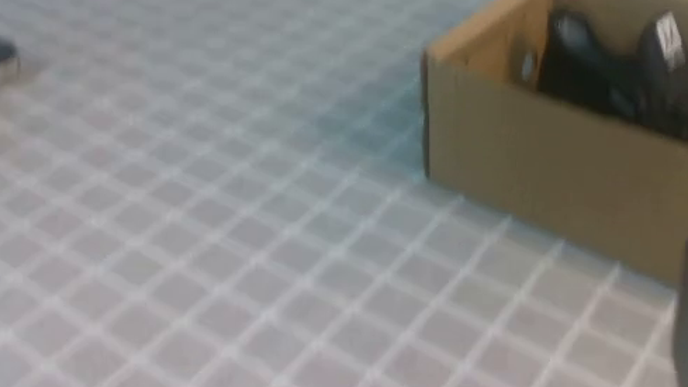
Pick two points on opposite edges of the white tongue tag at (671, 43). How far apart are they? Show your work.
Physical size ≈ 4.5 cm
Edges: (663, 16), (678, 67)
Size in pixels = √((678 − 663)² + (67 − 16)²) = 53 px
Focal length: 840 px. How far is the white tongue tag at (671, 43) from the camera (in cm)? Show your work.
Depth = focal length × physical size / size in pixels = 840 × 4.5 / 53 = 71.3 cm
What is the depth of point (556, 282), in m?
0.638
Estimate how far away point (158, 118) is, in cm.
82.0
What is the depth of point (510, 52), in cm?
77.4
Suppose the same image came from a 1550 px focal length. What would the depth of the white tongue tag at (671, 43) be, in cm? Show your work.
Depth = focal length × physical size / size in pixels = 1550 × 4.5 / 53 = 131.6 cm
